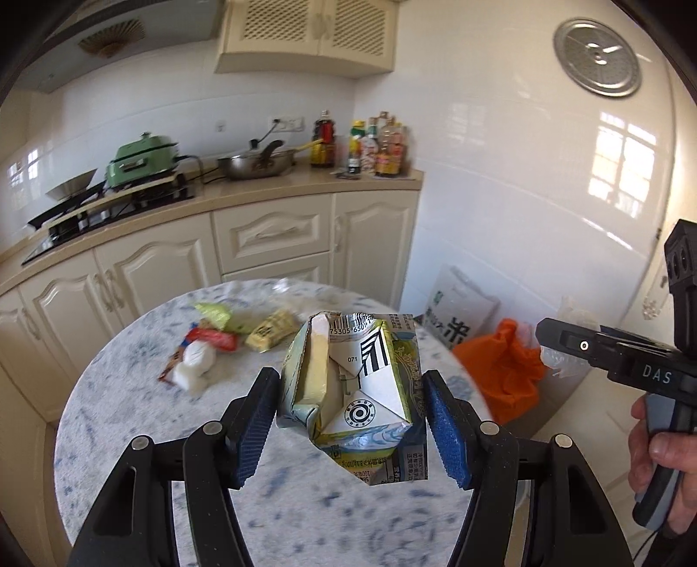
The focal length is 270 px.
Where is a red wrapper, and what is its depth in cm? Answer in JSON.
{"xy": [214, 338], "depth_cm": 32.6}
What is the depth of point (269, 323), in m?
0.345
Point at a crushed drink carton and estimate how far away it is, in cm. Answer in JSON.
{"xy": [353, 393], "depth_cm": 9.5}
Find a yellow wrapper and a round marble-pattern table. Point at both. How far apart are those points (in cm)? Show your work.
Yellow wrapper: pixel (272, 334), depth ≈ 33.5 cm
Round marble-pattern table: pixel (131, 415), depth ≈ 22.5 cm
Gap in the image plane ≈ 18.7 cm
Depth gap = 33.5 - 22.5 = 11.0 cm
Distance = √(gap in the image plane² + depth gap²) = √(18.7² + 11.0²) = 21.7 cm
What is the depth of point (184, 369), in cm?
26.7
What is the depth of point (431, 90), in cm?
78.2
